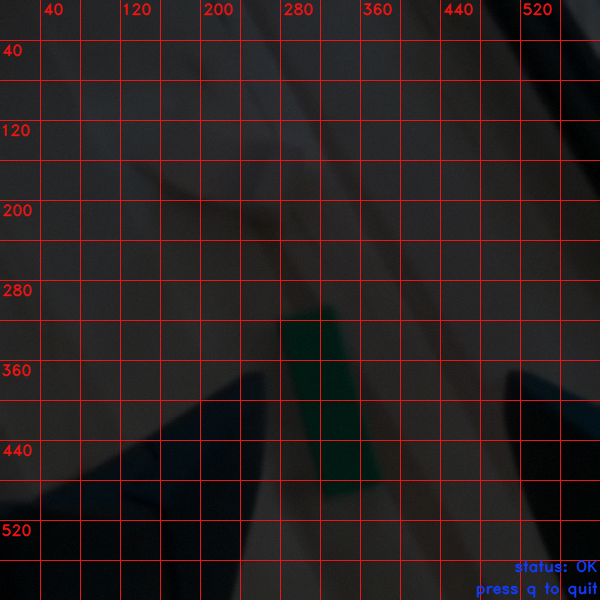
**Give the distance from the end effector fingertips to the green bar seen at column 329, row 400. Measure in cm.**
11.4

